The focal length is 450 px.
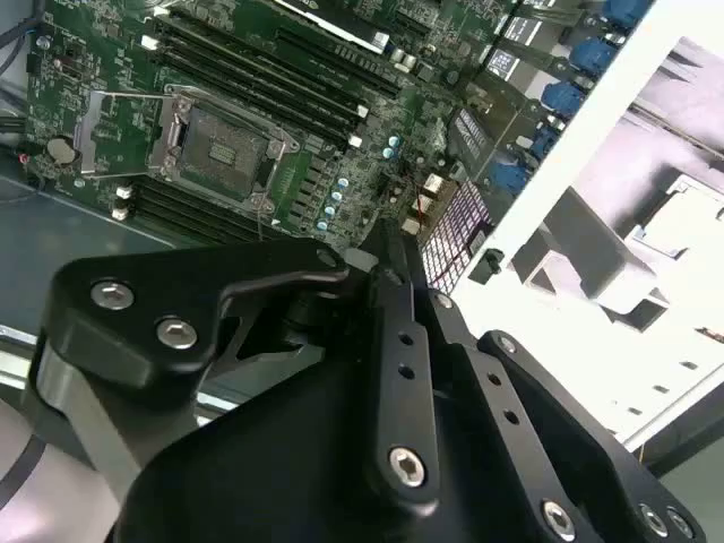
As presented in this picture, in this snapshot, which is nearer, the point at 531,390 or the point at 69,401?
the point at 69,401

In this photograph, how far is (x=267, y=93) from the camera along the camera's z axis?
0.316 m

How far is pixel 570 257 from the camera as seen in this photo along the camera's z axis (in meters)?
0.287

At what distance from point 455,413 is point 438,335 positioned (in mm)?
25

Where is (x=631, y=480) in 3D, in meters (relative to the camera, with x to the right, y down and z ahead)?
(0.051, 0.040, 0.083)

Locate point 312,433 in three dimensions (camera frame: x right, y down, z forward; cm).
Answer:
(-0.8, 2.6, 7.1)

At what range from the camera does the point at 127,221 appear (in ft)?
1.216

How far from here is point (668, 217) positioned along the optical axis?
1.160ft

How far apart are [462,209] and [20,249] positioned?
0.300 m

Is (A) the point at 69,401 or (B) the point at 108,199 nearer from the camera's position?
(A) the point at 69,401

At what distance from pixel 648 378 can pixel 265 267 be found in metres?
0.515

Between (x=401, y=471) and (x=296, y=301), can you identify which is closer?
(x=401, y=471)

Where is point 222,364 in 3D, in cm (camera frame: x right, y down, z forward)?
(-2.9, 2.0, 9.4)

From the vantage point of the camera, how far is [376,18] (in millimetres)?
289

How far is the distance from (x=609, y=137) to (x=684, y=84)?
5.7 cm

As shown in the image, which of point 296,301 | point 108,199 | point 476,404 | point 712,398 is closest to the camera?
point 476,404

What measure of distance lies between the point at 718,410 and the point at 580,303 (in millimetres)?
1710

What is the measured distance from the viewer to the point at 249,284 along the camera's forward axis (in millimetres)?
91

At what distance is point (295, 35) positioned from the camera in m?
0.297

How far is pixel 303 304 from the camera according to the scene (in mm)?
107

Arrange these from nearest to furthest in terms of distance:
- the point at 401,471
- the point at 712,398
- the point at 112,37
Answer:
the point at 401,471
the point at 112,37
the point at 712,398

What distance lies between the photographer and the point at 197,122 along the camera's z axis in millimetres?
327

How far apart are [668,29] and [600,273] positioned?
12.9 cm
